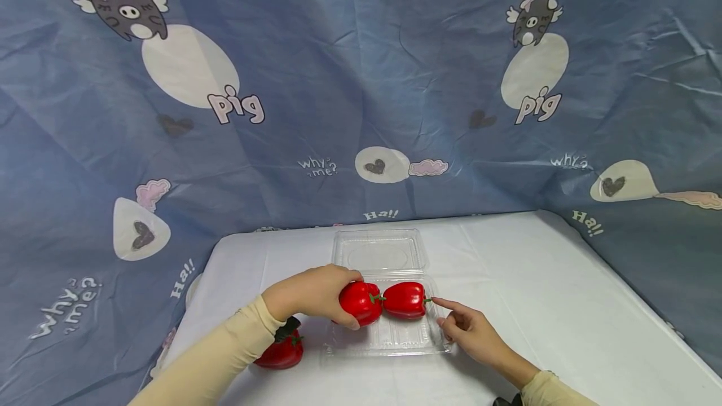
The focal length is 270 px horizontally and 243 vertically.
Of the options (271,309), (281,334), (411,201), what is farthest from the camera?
(411,201)

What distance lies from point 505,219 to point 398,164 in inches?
16.94

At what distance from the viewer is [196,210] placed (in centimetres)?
60.8

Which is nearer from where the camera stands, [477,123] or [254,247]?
[477,123]

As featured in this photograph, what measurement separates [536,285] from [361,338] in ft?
1.37

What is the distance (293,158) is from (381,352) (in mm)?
472

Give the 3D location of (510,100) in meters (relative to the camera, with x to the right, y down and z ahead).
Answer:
(0.277, -0.221, 0.525)

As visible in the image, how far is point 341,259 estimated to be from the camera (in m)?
0.68

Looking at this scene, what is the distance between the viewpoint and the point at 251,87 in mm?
468

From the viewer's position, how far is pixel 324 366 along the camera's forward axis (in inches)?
19.59

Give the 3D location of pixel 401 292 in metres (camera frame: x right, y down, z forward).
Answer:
(0.068, 0.203, 0.553)

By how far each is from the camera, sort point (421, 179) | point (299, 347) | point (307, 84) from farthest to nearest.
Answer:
point (421, 179)
point (299, 347)
point (307, 84)

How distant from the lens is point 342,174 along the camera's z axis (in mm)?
628

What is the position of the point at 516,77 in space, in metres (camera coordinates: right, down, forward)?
(0.273, -0.257, 0.497)

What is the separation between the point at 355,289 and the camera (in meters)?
0.45

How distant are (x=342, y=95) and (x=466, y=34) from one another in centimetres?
22.5

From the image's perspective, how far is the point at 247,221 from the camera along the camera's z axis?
71.5 centimetres

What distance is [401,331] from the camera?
1.794ft

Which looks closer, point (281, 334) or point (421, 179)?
point (281, 334)

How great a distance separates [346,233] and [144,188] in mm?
445

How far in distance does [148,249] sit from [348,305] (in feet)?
1.18

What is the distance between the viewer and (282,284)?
375mm

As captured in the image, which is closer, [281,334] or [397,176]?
[281,334]
